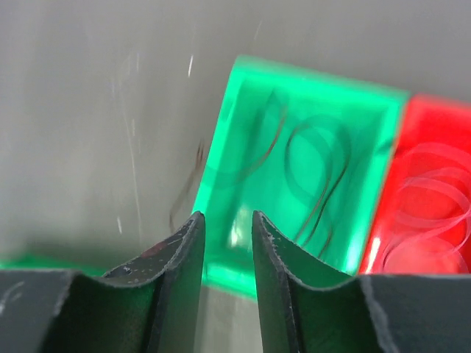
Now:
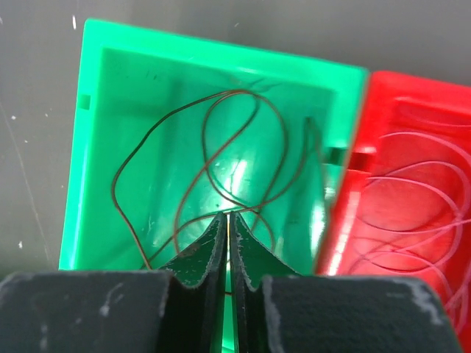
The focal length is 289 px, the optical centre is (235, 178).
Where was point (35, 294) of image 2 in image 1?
on the gripper
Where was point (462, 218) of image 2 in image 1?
out of view
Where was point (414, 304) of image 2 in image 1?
on the gripper
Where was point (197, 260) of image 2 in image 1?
on the gripper
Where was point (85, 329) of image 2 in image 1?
on the gripper
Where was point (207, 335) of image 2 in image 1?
on the gripper
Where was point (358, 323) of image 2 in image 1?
on the gripper
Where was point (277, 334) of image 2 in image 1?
on the gripper
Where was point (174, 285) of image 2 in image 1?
on the gripper
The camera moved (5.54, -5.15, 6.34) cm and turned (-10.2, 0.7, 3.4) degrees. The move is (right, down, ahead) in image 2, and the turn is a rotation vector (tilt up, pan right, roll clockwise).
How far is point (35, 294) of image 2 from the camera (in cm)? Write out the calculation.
Match in image 1: it moves with the camera, so can't triangulate
Depth by eye ≈ 3.1 cm
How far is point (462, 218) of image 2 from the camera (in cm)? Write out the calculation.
Match in image 1: out of view, so can't triangulate
Depth by eye ≈ 17.6 cm
